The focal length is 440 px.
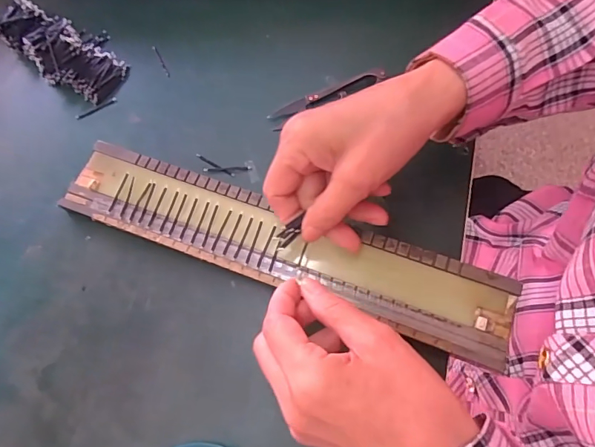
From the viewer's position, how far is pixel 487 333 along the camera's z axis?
0.910 feet

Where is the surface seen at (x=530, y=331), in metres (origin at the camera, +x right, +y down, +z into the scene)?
(0.164, 0.076, 0.309)

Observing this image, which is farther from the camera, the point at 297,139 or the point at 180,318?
the point at 180,318

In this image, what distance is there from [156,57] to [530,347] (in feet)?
1.243

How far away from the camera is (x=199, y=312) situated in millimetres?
301

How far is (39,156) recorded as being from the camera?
0.359 metres

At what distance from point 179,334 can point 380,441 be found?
0.153m

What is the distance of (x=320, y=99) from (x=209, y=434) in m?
0.259

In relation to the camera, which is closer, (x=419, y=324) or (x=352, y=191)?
(x=352, y=191)

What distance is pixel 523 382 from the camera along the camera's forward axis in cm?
30.4

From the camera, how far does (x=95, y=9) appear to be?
1.387ft

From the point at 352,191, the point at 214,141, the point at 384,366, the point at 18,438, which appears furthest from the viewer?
the point at 214,141

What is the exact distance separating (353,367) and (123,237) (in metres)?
0.201

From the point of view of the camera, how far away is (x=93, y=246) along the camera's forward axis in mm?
324

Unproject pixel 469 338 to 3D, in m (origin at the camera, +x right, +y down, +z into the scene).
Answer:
(0.109, 0.073, 0.277)

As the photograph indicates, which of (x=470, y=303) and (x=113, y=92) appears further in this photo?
(x=113, y=92)

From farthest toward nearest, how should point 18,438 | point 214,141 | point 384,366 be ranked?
point 214,141 → point 18,438 → point 384,366

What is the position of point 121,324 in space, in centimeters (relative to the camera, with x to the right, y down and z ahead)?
(-12.1, 6.9, 30.1)

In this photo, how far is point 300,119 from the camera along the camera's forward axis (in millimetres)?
253

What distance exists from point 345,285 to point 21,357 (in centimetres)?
22.4

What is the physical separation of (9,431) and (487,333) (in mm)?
310

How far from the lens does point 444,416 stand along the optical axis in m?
0.204

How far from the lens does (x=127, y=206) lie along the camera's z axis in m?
0.323
